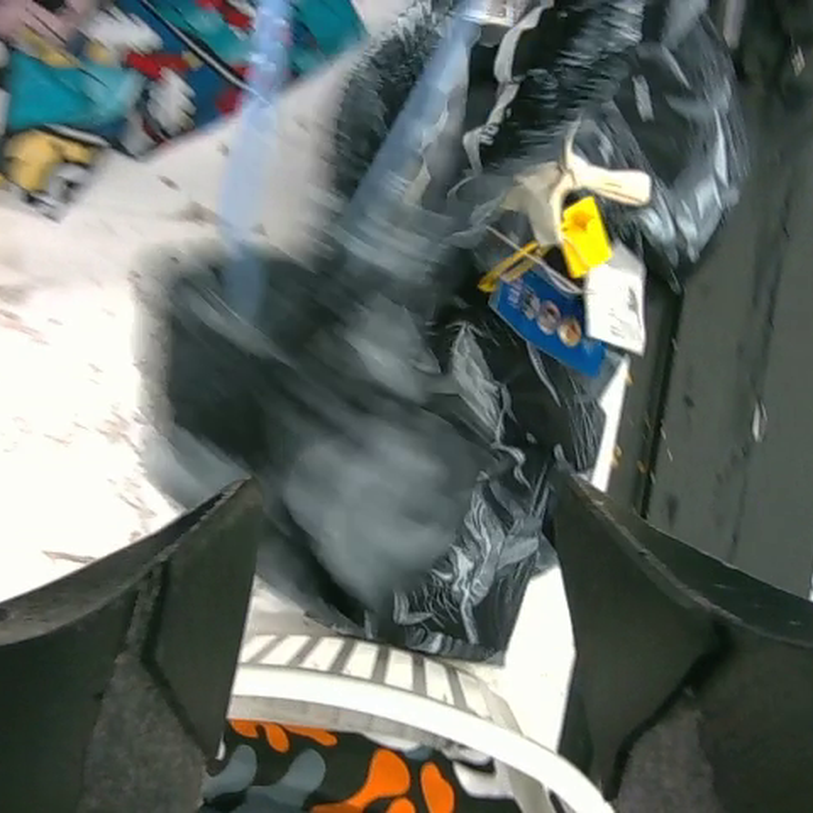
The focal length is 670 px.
Q1. Which side edge, right or left, could the comic-print garment near (282, 769) reach with the shorter sideways trip? Answer in JSON.
A1. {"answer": "left"}

Q2. Hooking the white tag near (613, 283) and towing it rightward across the picture would take it which way, away from the centre or toward the centre? Answer in JSON.
A2. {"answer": "away from the centre"}

